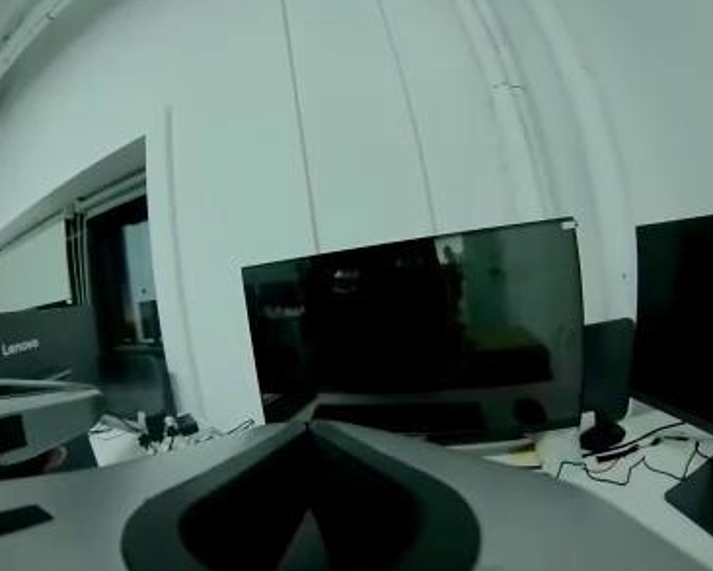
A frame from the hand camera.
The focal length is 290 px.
Question: Estimate the distance from the camera to point (431, 38). (in centimeters) Answer in a sentence.
Answer: The camera is 65.0 cm from point (431, 38).

Question: Compared to point (408, 39), how much farther from the lens is point (149, 20) (centimeters)? Tell me briefly.
Answer: 12.3 cm more distance.

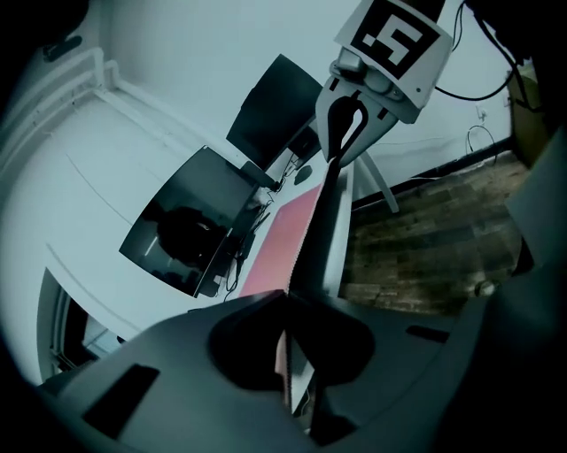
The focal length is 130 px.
Question: Estimate the distance from the camera to point (233, 186). (in centimeters) Answer in a sentence.
Answer: The camera is 60.4 cm from point (233, 186).

Question: Compared to point (262, 247), how much farther from the lens is point (301, 153) (centimeters)? Tell me briefly.
Answer: 24.7 cm more distance.

